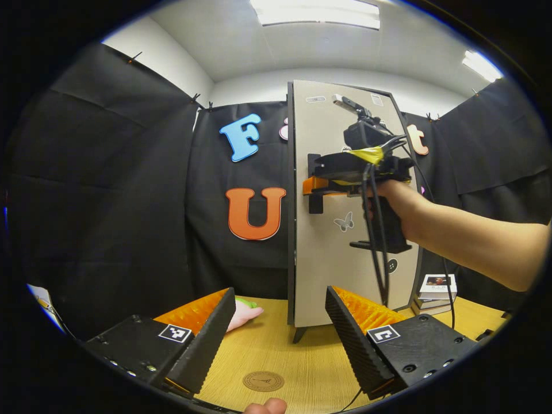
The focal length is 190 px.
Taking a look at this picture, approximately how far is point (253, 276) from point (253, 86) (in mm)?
2161

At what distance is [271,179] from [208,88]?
189.4cm

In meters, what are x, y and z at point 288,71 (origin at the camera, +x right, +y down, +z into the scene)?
(0.126, -1.873, 1.660)

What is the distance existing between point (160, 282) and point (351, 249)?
0.921 metres

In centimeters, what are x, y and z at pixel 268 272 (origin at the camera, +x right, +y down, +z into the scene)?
(-4.0, 38.5, 89.3)

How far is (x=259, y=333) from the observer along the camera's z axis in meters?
0.518

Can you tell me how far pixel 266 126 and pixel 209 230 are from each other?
0.810 meters

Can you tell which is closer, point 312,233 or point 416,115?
point 312,233

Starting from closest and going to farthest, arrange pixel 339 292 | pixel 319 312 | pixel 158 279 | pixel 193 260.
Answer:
pixel 339 292 → pixel 319 312 → pixel 158 279 → pixel 193 260

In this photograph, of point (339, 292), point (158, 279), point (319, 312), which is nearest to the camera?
point (339, 292)

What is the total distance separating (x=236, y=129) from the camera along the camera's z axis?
3.586ft

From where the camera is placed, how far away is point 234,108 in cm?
114.2

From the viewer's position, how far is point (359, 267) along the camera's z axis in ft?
1.375

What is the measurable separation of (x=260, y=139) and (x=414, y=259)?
3.479 feet

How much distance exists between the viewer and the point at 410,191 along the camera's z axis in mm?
199

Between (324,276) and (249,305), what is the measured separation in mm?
344

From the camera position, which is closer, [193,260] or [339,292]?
[339,292]

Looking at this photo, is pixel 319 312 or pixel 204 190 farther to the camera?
pixel 204 190

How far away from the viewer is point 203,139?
1052 millimetres

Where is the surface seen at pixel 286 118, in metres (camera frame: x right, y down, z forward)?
(0.060, -0.678, 1.105)

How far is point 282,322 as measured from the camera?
0.602 m

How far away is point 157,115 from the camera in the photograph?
761 mm

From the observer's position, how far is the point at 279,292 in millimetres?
872
